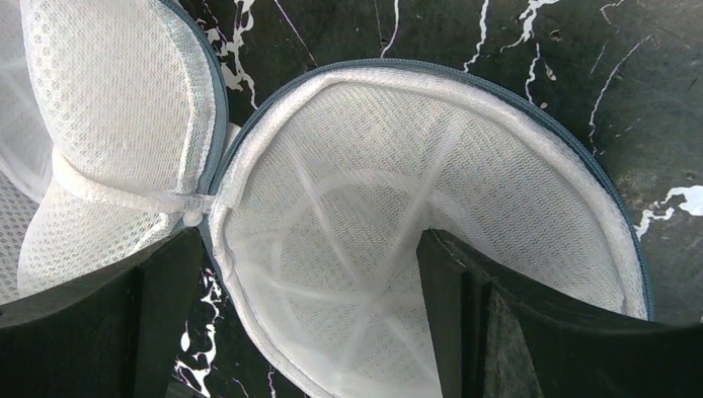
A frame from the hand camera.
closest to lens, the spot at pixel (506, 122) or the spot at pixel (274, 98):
The spot at pixel (506, 122).
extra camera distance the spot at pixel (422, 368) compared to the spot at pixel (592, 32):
5.4 cm.
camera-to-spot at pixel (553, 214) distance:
13.2 cm.
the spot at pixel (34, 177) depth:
22.0 cm.
